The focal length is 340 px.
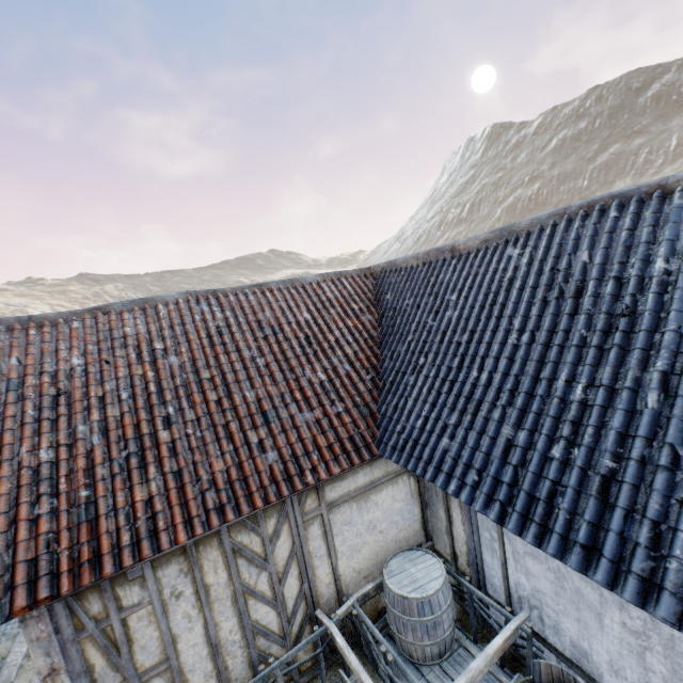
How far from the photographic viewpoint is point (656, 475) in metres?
2.65

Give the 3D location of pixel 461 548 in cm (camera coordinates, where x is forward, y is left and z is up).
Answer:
(550, -193, -333)

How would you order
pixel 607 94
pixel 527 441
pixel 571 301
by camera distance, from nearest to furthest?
pixel 527 441 < pixel 571 301 < pixel 607 94

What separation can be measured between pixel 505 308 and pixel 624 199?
68.3 inches

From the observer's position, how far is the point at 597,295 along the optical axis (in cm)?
371

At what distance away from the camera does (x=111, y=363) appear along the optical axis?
544cm

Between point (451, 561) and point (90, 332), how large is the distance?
719cm

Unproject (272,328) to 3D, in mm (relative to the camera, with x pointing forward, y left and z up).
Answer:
(6629, 1336, 259)

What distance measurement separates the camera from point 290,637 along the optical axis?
489cm

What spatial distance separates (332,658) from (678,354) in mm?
6053

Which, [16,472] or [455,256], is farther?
[455,256]

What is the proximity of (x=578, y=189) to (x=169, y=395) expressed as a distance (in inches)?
3511

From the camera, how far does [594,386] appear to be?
3346 millimetres

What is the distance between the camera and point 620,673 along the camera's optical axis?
143 inches

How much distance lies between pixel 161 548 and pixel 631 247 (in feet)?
20.3

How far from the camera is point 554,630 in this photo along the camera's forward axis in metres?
4.25

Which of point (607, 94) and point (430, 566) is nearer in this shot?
point (430, 566)

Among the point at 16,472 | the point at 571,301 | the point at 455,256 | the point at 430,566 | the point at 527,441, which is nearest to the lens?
the point at 527,441

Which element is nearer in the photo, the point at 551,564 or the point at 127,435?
the point at 551,564

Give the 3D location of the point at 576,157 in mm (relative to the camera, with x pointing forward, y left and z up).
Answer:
(75000, -51680, 40430)

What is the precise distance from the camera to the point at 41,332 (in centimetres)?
557

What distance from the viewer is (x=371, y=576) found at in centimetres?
554

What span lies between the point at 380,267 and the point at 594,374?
5558mm
